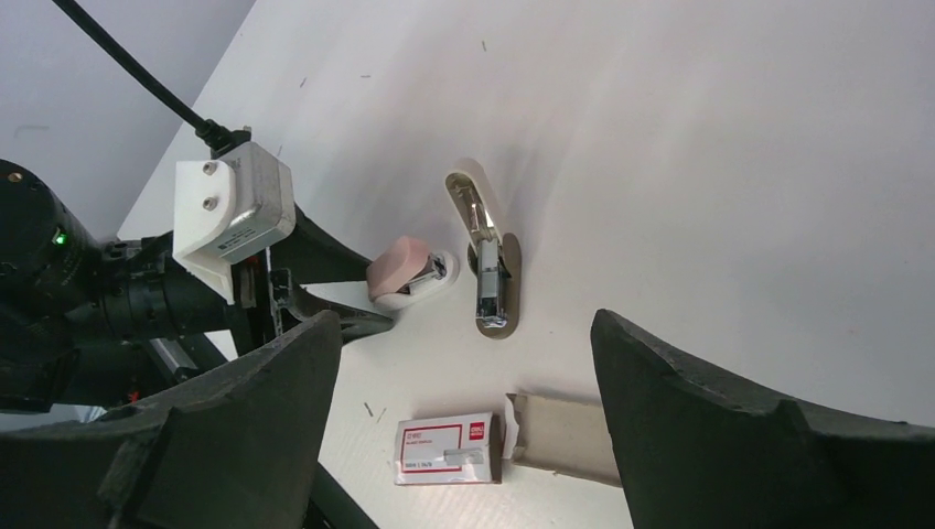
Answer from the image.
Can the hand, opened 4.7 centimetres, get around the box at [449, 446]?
yes

